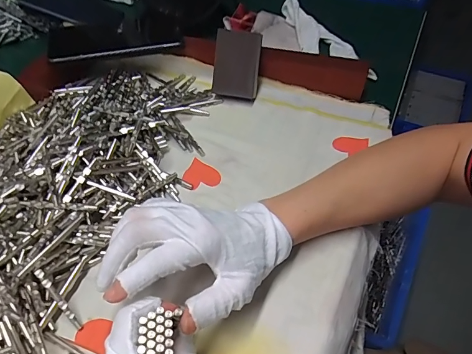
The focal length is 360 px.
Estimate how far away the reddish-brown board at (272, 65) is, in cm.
44.5
